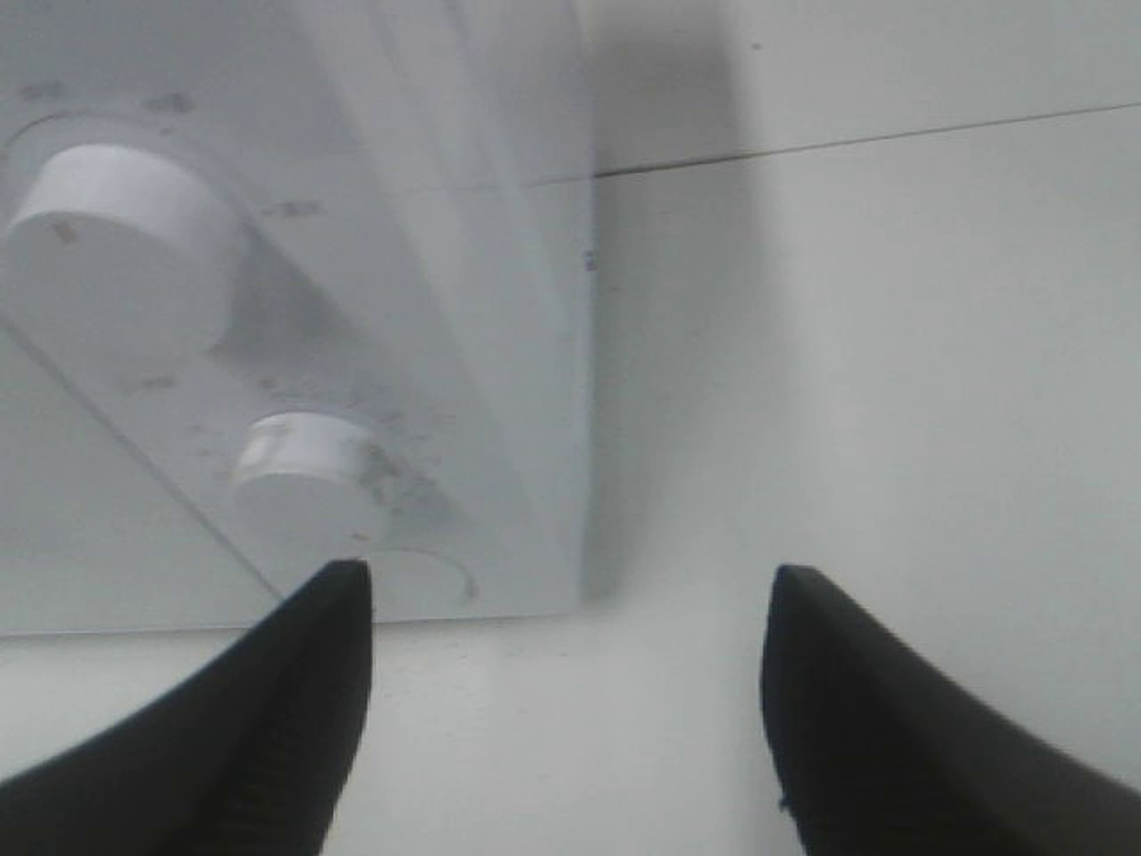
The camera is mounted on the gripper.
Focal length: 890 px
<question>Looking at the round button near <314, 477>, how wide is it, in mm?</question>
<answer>~33 millimeters</answer>
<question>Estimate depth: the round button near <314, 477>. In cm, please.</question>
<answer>~18.9 centimeters</answer>
